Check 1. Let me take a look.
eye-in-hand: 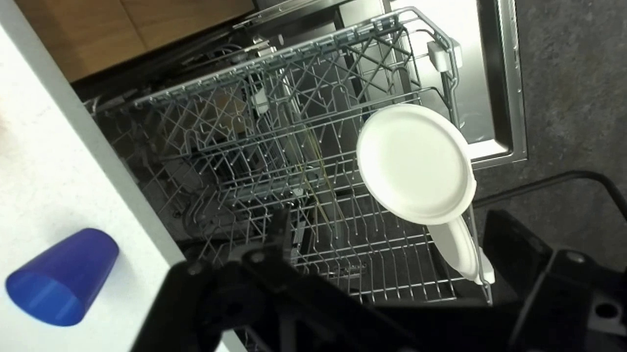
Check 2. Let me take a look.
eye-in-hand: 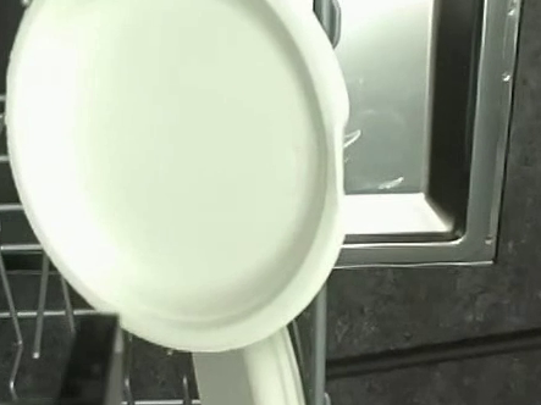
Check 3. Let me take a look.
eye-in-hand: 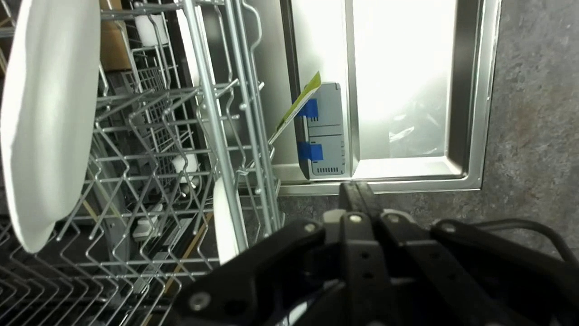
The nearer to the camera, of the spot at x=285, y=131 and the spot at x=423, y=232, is the spot at x=423, y=232.
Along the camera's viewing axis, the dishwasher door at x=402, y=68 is 66.5 cm out.
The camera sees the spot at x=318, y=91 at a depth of 67.9 cm.
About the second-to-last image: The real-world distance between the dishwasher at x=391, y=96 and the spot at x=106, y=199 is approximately 52.9 cm.
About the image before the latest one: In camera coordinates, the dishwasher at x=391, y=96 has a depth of 89.1 cm.
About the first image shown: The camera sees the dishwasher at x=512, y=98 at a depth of 88.9 cm.
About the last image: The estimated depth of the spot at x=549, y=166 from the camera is 90.7 cm.
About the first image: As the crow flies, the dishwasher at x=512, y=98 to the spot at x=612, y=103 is 45.1 cm.
